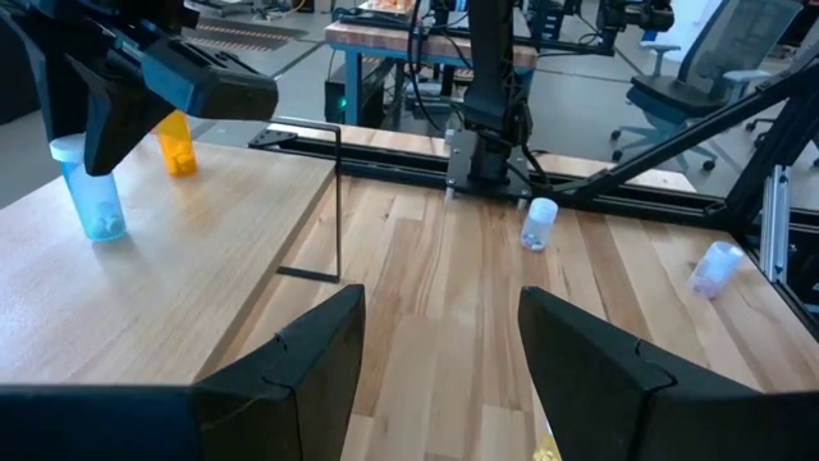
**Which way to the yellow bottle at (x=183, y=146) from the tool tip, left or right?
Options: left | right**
left

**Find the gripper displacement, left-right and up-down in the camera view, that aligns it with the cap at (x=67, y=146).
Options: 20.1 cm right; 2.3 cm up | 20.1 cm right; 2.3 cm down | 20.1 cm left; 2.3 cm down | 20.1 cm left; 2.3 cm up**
20.1 cm left; 2.3 cm up

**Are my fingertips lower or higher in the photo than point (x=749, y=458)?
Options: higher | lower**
higher

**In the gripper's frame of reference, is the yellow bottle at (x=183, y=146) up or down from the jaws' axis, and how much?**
0.9 cm up.

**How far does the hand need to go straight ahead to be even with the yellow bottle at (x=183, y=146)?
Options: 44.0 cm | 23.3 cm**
23.3 cm

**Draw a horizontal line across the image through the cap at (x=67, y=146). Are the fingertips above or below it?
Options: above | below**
below

